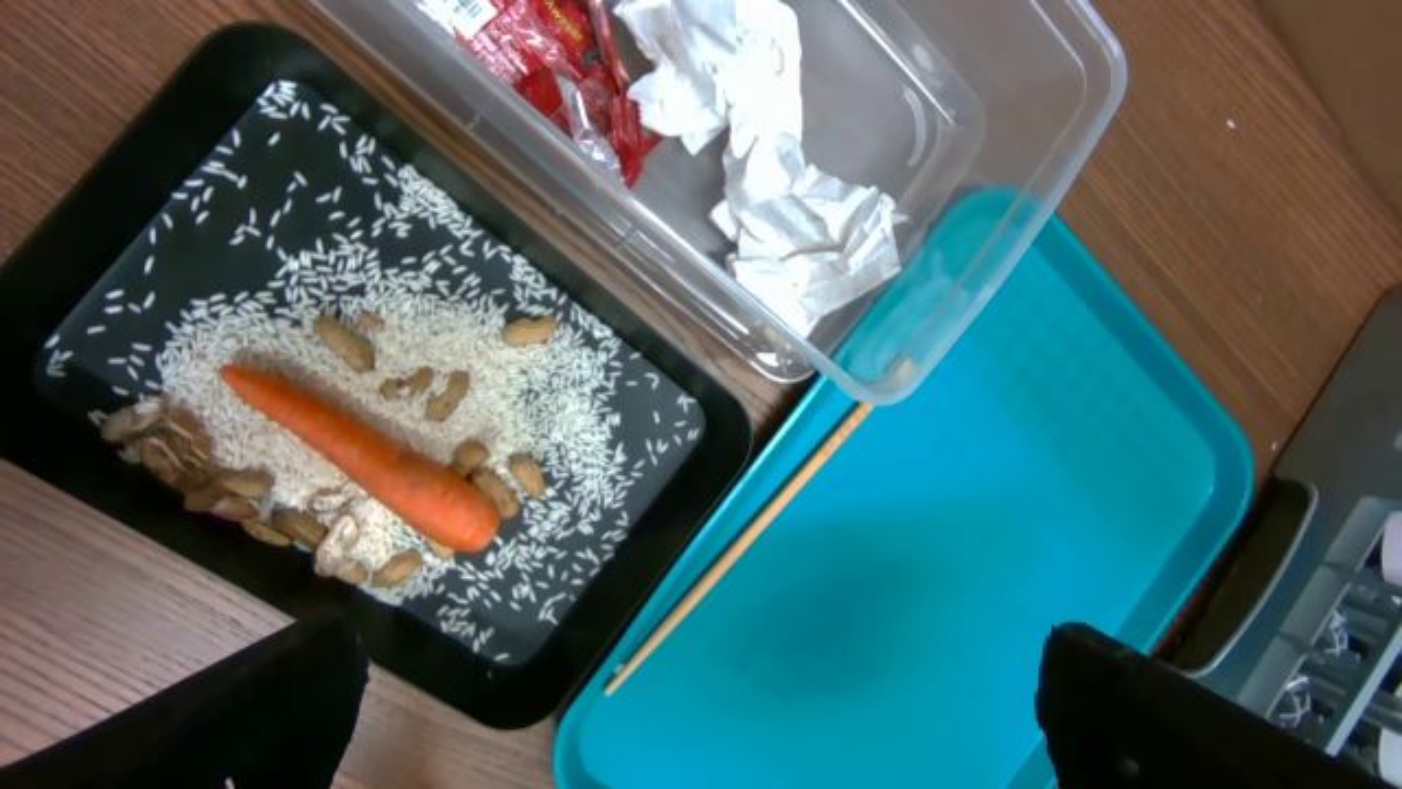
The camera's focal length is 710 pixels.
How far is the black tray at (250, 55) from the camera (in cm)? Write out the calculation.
Actual size ≈ 28.8 cm
Opposite edges: (80, 186), (618, 633)
Size in the image = √((618 − 80)² + (633 − 186)²) = 699 px
Distance = focal length × actual size ÷ size in the image = 710 × 28.8 ÷ 699 = 29.3 cm
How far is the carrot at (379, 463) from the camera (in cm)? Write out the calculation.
Actual size ≈ 12.9 cm
Opposite edges: (232, 366), (491, 538)
Size in the image = √((491 − 232)² + (538 − 366)²) = 311 px
Distance = focal length × actual size ÷ size in the image = 710 × 12.9 ÷ 311 = 29.5 cm
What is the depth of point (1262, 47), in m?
0.444
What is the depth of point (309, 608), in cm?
30.8
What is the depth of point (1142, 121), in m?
0.426
